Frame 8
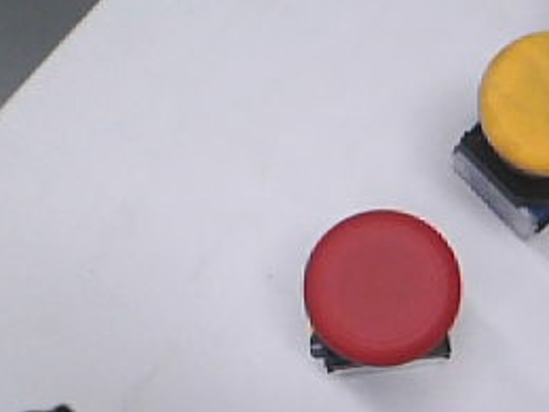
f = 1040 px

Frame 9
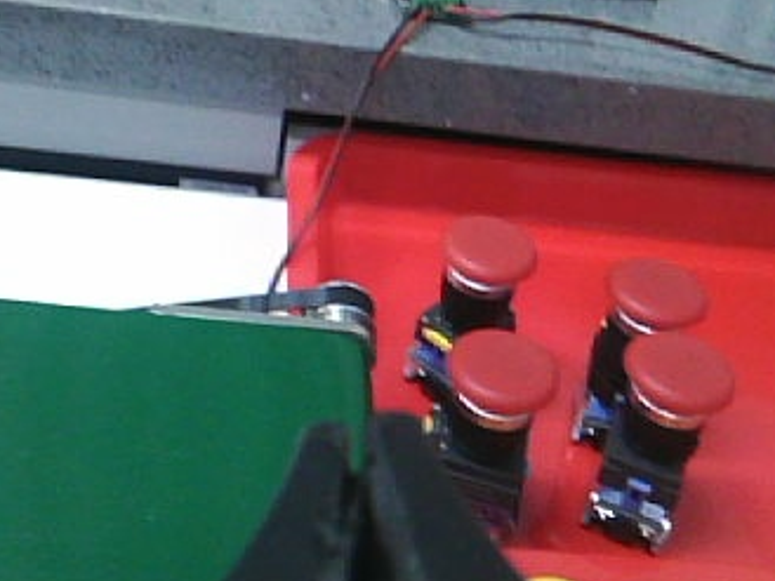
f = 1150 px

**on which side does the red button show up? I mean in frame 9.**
right

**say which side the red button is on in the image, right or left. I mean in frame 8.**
right

